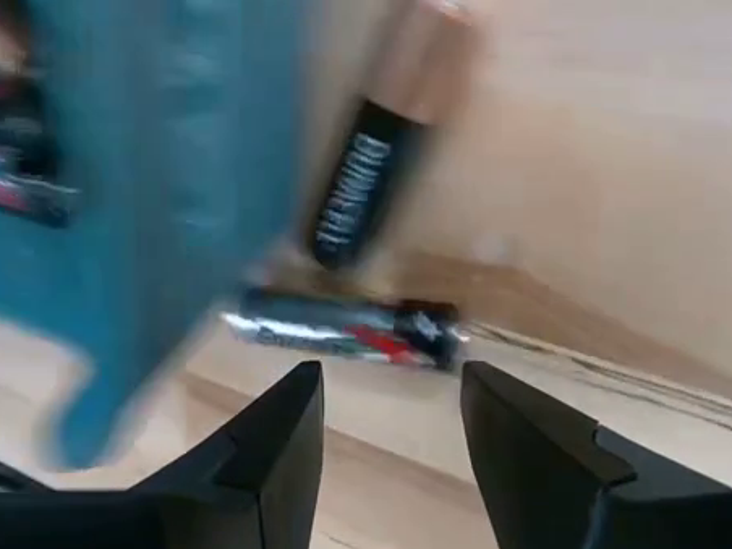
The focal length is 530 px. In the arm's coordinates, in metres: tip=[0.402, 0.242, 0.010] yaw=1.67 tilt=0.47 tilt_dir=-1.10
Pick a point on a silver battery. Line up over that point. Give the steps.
Silver battery: pixel (345, 329)
Spot straight below the gripper: (406, 367)
Offset right in the picture ≈ -0.013 m
Offset up in the picture ≈ 0.006 m
Picture right, in the arm's axes = (cos(yaw), sin(yaw)) = (cos(1.67), sin(1.67)) = (-0.099, 0.995)
Picture up, in the arm's axes = (-sin(yaw), cos(yaw)) = (-0.995, -0.099)
Move = offset right × picture right + offset up × picture up = -0.013 × (-0.099, 0.995) + 0.006 × (-0.995, -0.099) = (-0.005, -0.014) m
Goal = tip + move = (0.402, 0.242) + (-0.005, -0.014) = (0.397, 0.228) m
Length of the move = √((-0.005)² + (-0.014)²) = 0.015 m
Lined up to begin with (within 0.02 m)? 0.015 < 0.02, so yes
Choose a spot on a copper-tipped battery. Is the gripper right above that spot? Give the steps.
Copper-tipped battery: pixel (383, 143)
Spot straight below the gripper: (406, 367)
Offset right in the picture ≈ -0.008 m
Offset up in the picture ≈ 0.046 m
Picture right, in the arm's axes = (cos(yaw), sin(yaw)) = (cos(1.67), sin(1.67)) = (-0.099, 0.995)
Picture up, in the arm's axes = (-sin(yaw), cos(yaw)) = (-0.995, -0.099)
Move = offset right × picture right + offset up × picture up = -0.008 × (-0.099, 0.995) + 0.046 × (-0.995, -0.099) = (-0.045, -0.013) m
Goal = tip + move = (0.402, 0.242) + (-0.045, -0.013) = (0.357, 0.229) m
Length of the move = √((-0.045)² + (-0.013)²) = 0.047 m
Lined up (within 0.02 m)? 0.047 ≥ 0.02, so no
